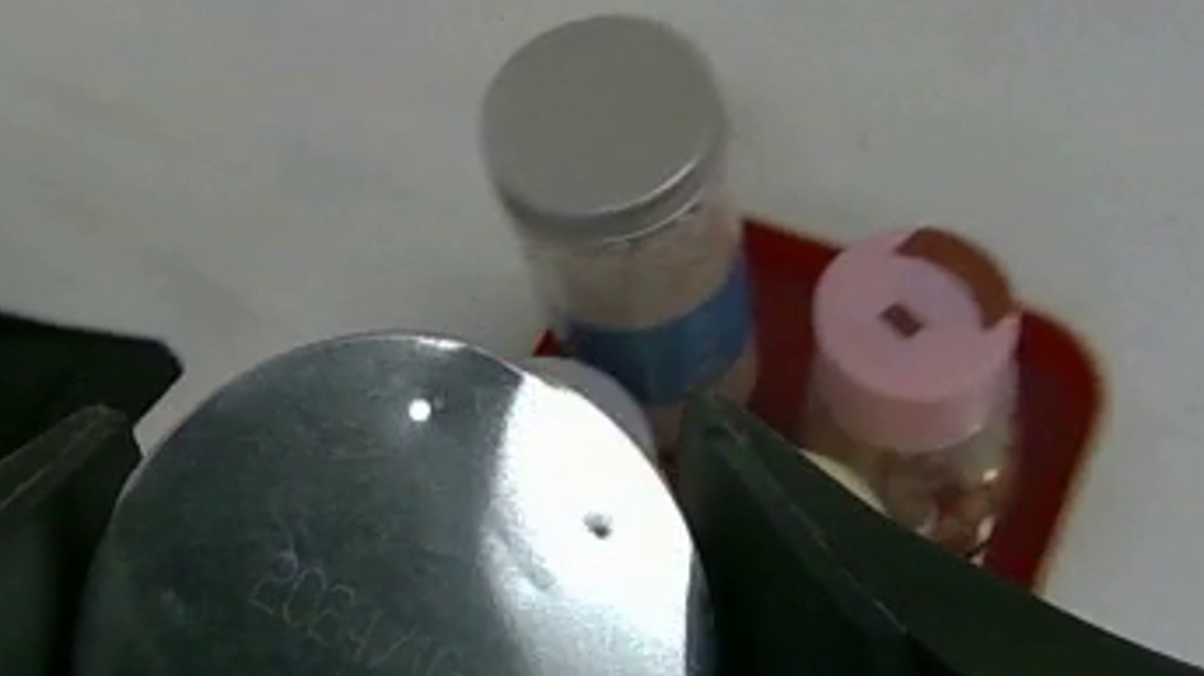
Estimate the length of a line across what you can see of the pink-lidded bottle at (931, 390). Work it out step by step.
Actual size ≈ 4.8 cm
Opposite edges: (811, 385), (1014, 395)
Size in pixels = √((1014 - 811)² + (395 - 385)²) = 203 px
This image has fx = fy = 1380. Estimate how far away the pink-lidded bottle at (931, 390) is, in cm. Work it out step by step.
Distance from the camera = focal length × actual size / size in pixels = 1380 × 4.8 / 203 = 32.6 cm
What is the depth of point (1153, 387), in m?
0.414
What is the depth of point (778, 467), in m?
0.120
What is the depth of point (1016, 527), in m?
0.400
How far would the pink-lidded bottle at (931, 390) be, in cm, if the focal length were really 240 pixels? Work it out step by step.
Distance from the camera = focal length × actual size / size in pixels = 240 × 4.8 / 203 = 5.7 cm
